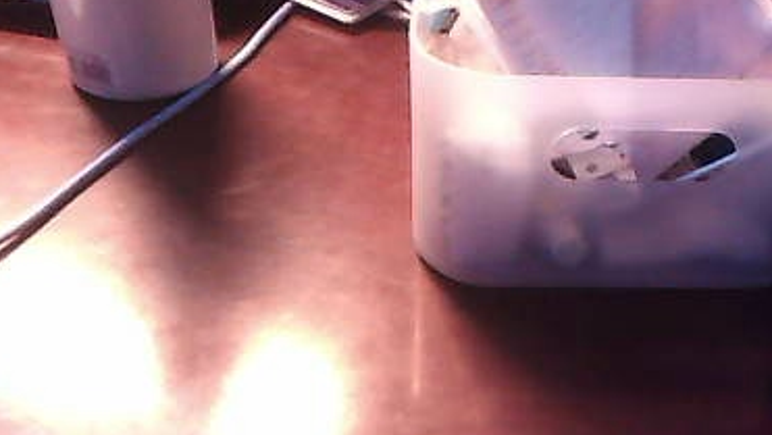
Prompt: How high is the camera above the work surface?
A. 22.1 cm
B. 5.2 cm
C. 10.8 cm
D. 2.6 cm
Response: A.

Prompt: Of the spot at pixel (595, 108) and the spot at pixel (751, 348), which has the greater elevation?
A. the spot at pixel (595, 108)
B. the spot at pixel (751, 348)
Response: A.

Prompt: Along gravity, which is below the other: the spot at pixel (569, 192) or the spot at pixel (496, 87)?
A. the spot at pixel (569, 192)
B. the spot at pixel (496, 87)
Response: A.

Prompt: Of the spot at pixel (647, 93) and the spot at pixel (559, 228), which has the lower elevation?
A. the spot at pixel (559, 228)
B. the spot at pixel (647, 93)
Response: A.

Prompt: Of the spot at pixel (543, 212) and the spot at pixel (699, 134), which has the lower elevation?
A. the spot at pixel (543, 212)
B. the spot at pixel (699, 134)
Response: A.

